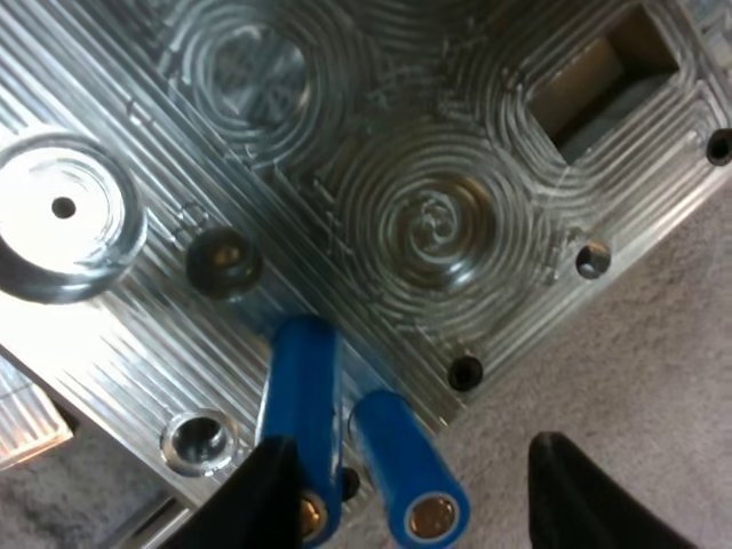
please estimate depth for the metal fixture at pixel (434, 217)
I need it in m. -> Approximately 0.179 m
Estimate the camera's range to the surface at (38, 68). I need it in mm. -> Approximately 149 mm
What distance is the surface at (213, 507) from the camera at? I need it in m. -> Approximately 0.082 m
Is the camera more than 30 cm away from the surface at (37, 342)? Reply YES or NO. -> NO
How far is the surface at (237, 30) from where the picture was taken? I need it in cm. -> Approximately 15.6 cm
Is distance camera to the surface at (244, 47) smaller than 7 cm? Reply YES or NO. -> NO
